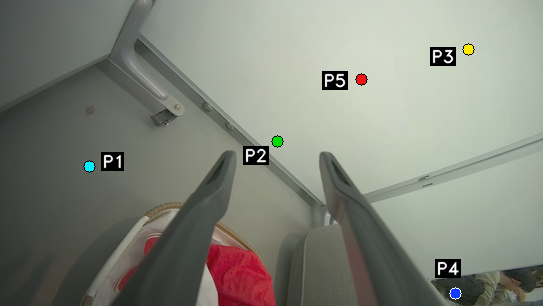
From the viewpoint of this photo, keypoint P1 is 413 mm away.
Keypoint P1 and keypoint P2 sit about 514 mm from each other.
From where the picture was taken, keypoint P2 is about 732 mm away.
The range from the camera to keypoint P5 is 541 mm.
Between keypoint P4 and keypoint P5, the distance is 2367 mm.
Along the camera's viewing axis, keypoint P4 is 1720 mm out.
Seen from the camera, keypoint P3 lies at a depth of 451 mm.
